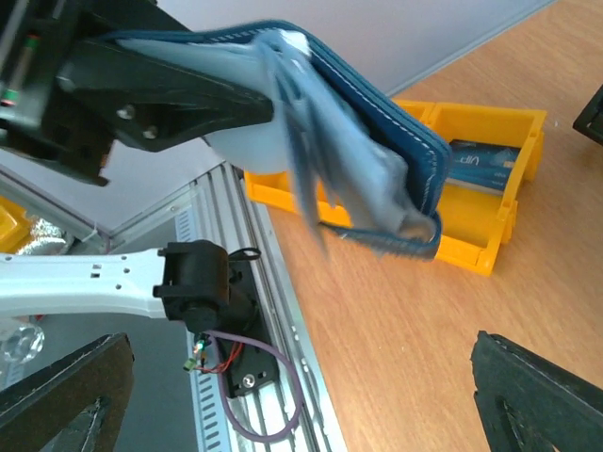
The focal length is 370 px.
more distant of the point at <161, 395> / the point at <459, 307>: the point at <161, 395>
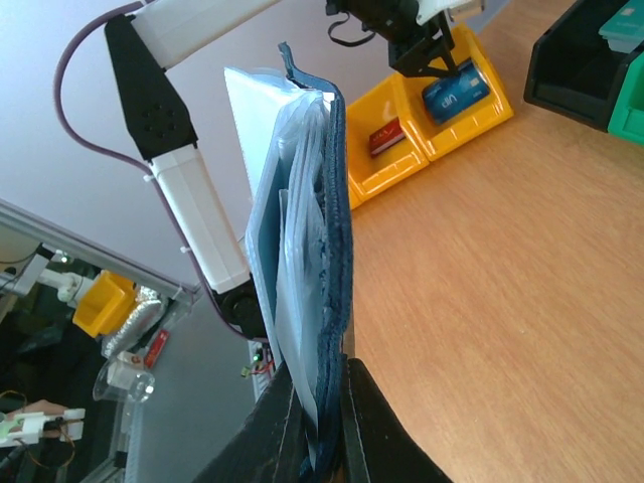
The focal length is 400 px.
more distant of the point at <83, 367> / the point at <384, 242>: the point at <83, 367>
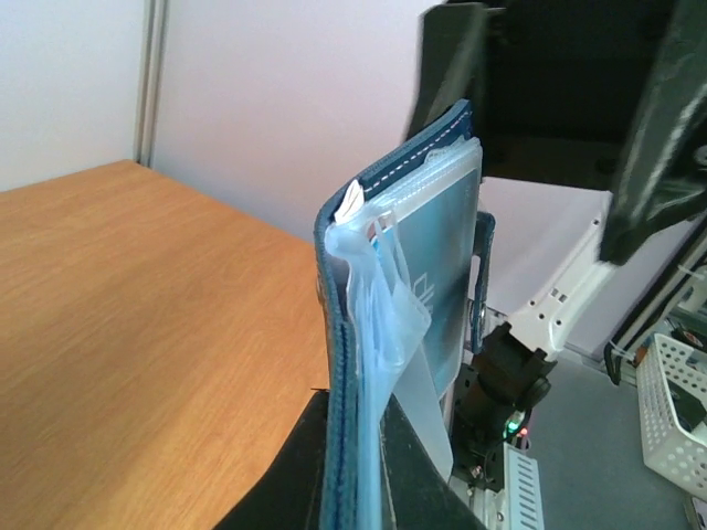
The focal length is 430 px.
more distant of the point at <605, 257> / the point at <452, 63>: the point at <452, 63>
